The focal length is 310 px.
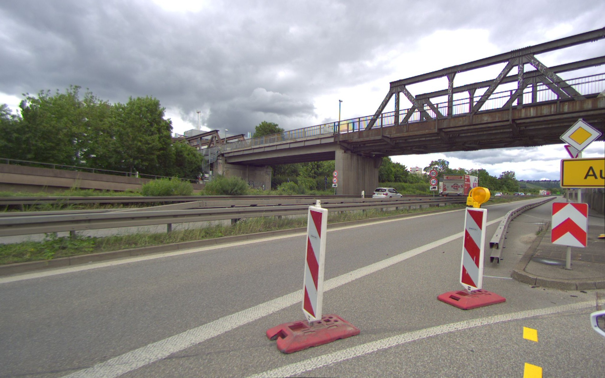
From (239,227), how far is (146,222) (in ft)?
8.43

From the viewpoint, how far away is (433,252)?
742 centimetres

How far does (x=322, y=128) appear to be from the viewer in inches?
1330

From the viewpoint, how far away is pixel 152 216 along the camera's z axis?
7.19m

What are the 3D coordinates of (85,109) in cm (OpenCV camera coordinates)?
(-2617, -937, 3697)

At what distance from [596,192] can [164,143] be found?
49.9m

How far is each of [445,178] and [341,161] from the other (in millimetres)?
15348

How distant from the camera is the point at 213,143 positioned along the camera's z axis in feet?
185

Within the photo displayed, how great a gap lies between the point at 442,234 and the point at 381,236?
2.24m

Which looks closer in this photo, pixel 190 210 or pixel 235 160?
pixel 190 210

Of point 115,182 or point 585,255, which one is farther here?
point 115,182

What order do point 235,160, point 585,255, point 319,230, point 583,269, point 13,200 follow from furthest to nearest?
1. point 235,160
2. point 13,200
3. point 585,255
4. point 583,269
5. point 319,230

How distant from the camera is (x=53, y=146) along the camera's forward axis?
31979 mm

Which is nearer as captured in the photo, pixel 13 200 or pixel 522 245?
pixel 522 245

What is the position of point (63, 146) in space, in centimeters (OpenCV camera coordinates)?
(-2935, -521, 3770)

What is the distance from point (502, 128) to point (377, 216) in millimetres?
15649

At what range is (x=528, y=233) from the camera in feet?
36.0

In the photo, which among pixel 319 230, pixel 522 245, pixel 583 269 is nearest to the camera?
pixel 319 230

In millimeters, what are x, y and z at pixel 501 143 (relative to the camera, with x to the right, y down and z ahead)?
(17855, -4213, 28175)

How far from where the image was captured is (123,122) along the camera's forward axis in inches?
1649

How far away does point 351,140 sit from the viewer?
32483mm

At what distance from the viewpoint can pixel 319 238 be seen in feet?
9.85

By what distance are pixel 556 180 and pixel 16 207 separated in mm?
19906
